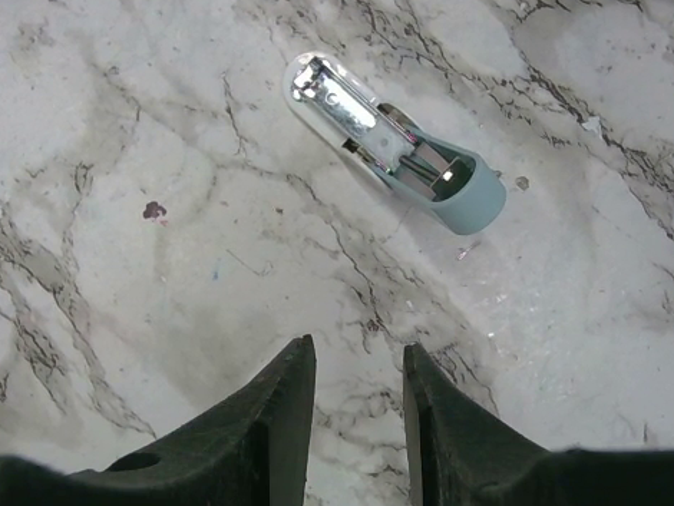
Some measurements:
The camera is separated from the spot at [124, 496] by 4.4 cm.
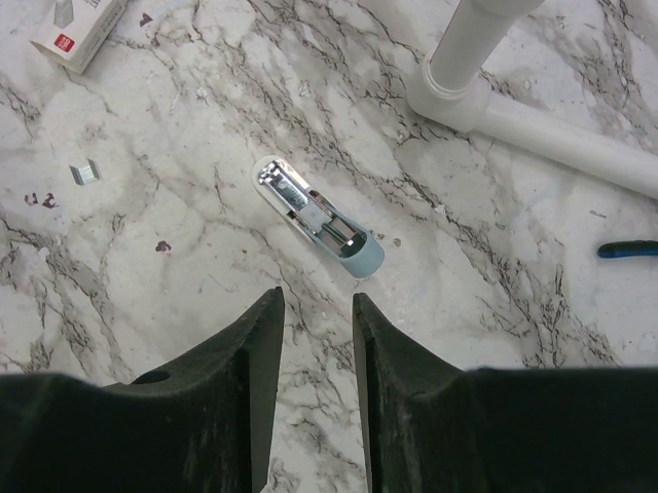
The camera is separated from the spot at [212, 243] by 26.7 cm.
